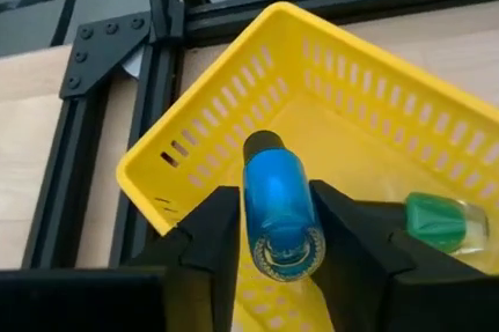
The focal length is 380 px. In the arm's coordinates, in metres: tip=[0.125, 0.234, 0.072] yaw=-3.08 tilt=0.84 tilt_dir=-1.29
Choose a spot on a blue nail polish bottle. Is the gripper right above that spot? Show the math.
Blue nail polish bottle: pixel (278, 208)
Spot straight below the gripper: (271, 193)
Offset right in the picture ≈ 0.004 m
Offset up in the picture ≈ -0.010 m
Picture right, in the arm's axes = (cos(yaw), sin(yaw)) = (cos(-3.08), sin(-3.08)) = (-0.998, -0.062)
Picture up, in the arm's axes = (-sin(yaw), cos(yaw)) = (0.062, -0.998)
Move = offset right · picture right + offset up · picture up = 0.004 · (-0.998, -0.062) + (-0.010) · (0.062, -0.998) = (-0.005, 0.010) m
New position = tip + move = (0.125, 0.234) + (-0.005, 0.010) = (0.120, 0.244) m
Length of the move = √((-0.005)² + 0.010²) = 0.011 m
Lined up (within 0.02 m)? 0.011 < 0.02, so yes
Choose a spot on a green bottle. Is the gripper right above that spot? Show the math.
Green bottle: pixel (447, 224)
Spot straight below the gripper: (271, 193)
Offset right in the picture ≈ 0.063 m
Offset up in the picture ≈ 0.001 m
Picture right, in the arm's axes = (cos(yaw), sin(yaw)) = (cos(-3.08), sin(-3.08)) = (-0.998, -0.062)
Picture up, in the arm's axes = (-sin(yaw), cos(yaw)) = (0.062, -0.998)
Move = offset right · picture right + offset up · picture up = 0.063 · (-0.998, -0.062) + 0.001 · (0.062, -0.998) = (-0.063, -0.005) m
New position = tip + move = (0.125, 0.234) + (-0.063, -0.005) = (0.062, 0.229) m
Length of the move = √((-0.063)² + (-0.005)²) = 0.063 m
Lined up (within 0.02 m)? 0.063 ≥ 0.02, so no
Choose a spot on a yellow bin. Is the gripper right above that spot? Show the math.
Yellow bin: pixel (199, 135)
Spot straight below the gripper: (271, 193)
Offset right in the picture ≈ -0.043 m
Offset up in the picture ≈ 0.049 m
Picture right, in the arm's axes = (cos(yaw), sin(yaw)) = (cos(-3.08), sin(-3.08)) = (-0.998, -0.062)
Picture up, in the arm's axes = (-sin(yaw), cos(yaw)) = (0.062, -0.998)
Move = offset right · picture right + offset up · picture up = -0.043 · (-0.998, -0.062) + 0.049 · (0.062, -0.998) = (0.046, -0.046) m
New position = tip + move = (0.125, 0.234) + (0.046, -0.046) = (0.171, 0.188) m
Length of the move = √(0.046² + (-0.046)²) = 0.065 m
Lined up (within 0.02 m)? 0.065 ≥ 0.02, so no
